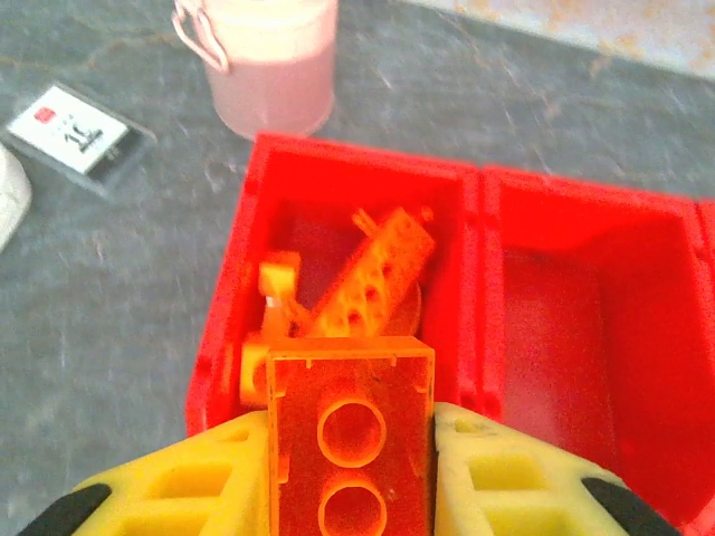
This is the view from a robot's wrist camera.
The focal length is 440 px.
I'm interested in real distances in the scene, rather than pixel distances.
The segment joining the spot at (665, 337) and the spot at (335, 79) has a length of 28.7 centimetres.
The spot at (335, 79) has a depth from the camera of 35.1 centimetres.
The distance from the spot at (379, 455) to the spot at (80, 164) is 30.1 centimetres.
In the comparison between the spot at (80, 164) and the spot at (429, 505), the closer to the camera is the spot at (429, 505).
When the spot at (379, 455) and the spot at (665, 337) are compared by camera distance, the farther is the spot at (665, 337).
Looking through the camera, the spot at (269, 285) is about 23.7 centimetres away.
